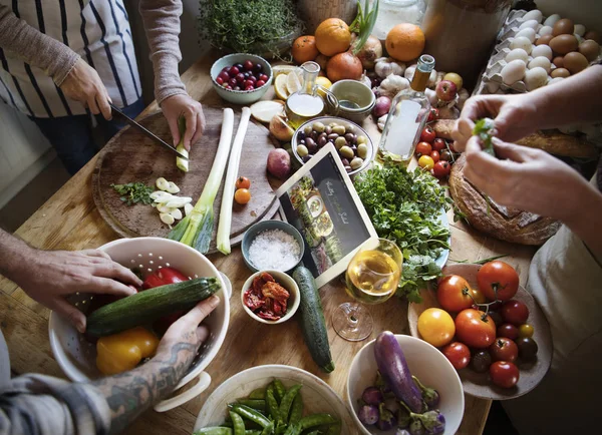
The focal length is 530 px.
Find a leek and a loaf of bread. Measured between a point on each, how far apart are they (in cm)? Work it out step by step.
Leek: at (231, 183), depth ≈ 101.6 cm
Loaf of bread: at (497, 213), depth ≈ 98.1 cm
Difference across the image ≈ 50.1 cm
Depth difference = 101.6 − 98.1 = 3.5 cm
Straight-line distance = √(difference across the image² + depth difference²) = √(50.1² + 3.5²) = 50.2 cm
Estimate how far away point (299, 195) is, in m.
0.964
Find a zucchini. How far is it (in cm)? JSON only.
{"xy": [149, 306], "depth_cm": 74.3}
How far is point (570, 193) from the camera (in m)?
0.675
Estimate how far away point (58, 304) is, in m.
0.735
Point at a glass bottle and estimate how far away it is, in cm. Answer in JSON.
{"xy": [406, 117], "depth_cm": 108.9}
